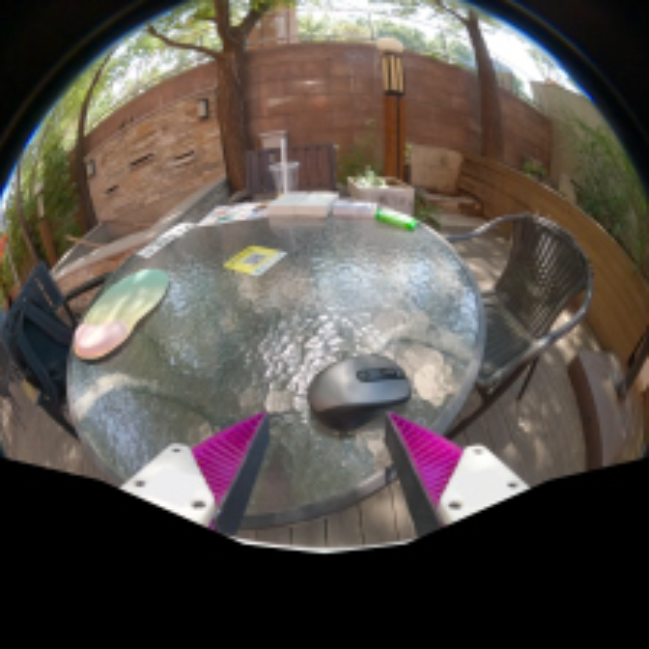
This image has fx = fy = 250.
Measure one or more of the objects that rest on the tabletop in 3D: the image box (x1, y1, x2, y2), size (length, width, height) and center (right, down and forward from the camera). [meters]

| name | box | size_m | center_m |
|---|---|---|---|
| black computer mouse | [307, 353, 411, 432] | [0.090, 0.054, 0.028] | [0.031, 0.060, 0.222] |

